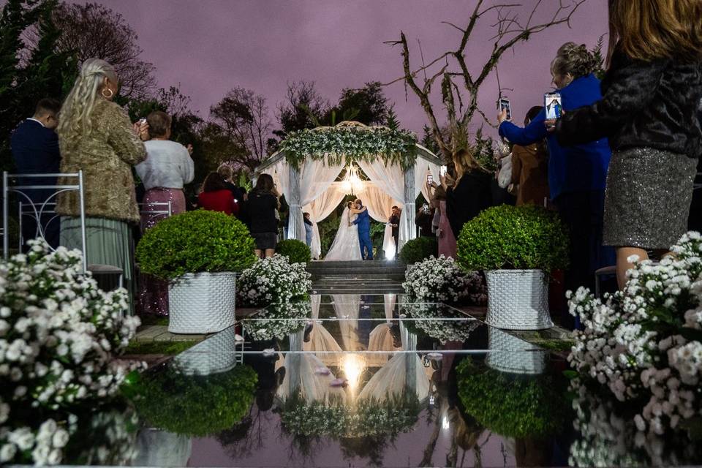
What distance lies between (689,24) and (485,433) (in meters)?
2.08

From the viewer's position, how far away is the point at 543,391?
99.7 inches

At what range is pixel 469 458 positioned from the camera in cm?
172

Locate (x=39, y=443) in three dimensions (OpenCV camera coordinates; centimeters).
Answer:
(-94, 63, 168)

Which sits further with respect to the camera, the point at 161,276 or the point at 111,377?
the point at 161,276

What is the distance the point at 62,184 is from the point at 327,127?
10.5 meters

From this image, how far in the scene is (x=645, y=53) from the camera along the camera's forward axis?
2580mm

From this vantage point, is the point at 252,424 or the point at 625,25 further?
the point at 625,25

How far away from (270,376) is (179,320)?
188 centimetres

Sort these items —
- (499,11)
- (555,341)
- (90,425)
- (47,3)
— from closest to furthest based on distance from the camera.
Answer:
(90,425) < (555,341) < (47,3) < (499,11)

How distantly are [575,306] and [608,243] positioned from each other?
526mm

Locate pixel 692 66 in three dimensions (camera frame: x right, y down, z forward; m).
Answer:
(1.61, -0.79, 2.63)

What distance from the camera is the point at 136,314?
5488mm

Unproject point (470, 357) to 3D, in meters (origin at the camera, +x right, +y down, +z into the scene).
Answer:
(0.71, 0.73, 3.33)

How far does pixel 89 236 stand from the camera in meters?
4.29

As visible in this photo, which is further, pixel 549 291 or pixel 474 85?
pixel 474 85

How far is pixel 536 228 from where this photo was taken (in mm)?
4383

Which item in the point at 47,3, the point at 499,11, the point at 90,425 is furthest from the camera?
the point at 499,11

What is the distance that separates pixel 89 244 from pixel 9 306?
2.68 m

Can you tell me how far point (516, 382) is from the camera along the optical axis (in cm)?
272

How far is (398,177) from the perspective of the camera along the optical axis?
14.2 metres

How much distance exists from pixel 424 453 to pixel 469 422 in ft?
1.29

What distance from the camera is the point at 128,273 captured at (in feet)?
15.4
